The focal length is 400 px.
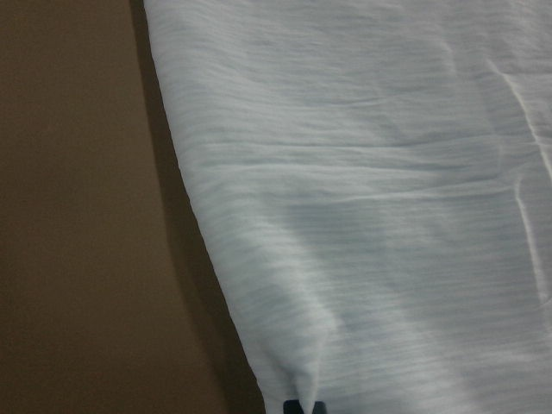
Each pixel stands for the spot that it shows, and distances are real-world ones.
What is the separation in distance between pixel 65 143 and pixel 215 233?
3.30 inches

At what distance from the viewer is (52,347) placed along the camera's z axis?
167mm

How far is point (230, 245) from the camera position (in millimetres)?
174

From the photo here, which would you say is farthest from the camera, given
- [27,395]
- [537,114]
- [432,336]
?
[537,114]

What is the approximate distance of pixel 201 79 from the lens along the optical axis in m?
0.20

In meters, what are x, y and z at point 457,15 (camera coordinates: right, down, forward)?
(0.109, -0.116, 0.240)

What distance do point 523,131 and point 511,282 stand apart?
8.7cm

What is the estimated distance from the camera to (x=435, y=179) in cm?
21.1

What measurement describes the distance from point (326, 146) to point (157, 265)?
10.0cm

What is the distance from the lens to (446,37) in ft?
0.77

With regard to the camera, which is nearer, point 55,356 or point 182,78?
point 55,356

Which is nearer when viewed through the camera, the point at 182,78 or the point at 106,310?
the point at 106,310

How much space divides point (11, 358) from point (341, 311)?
0.14 metres

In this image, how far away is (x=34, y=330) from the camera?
0.548 feet

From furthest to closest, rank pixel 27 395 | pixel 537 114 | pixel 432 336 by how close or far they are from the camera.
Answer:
pixel 537 114 > pixel 432 336 > pixel 27 395

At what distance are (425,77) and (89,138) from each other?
18.1 cm

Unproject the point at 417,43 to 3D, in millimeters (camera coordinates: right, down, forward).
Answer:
(81, -96, 231)

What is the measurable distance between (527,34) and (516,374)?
19.8 centimetres

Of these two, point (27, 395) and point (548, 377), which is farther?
point (548, 377)

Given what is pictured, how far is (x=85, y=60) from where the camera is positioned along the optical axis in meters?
0.20

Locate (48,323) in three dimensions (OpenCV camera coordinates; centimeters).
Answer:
(-9.6, 4.8, 16.8)

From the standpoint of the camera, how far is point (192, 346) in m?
0.17

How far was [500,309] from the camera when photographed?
0.652 ft
